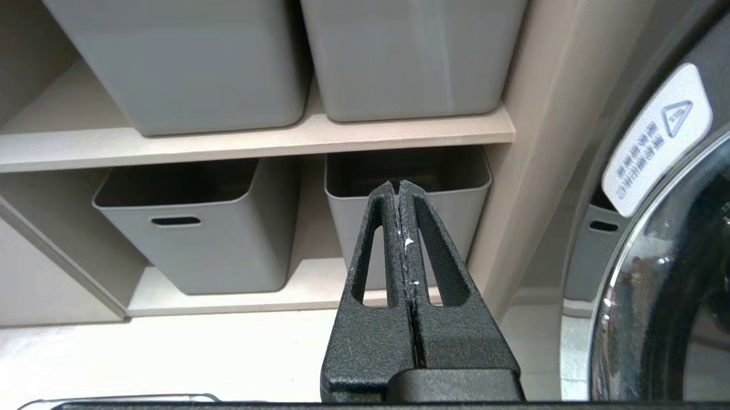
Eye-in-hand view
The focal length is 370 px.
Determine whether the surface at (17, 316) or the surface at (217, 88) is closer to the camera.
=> surface at (217, 88)
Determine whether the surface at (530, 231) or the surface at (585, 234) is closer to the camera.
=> surface at (585, 234)
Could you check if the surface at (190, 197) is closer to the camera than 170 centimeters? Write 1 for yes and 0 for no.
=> 1
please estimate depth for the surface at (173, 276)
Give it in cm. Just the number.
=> 72.3
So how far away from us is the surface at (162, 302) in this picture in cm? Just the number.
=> 78.4
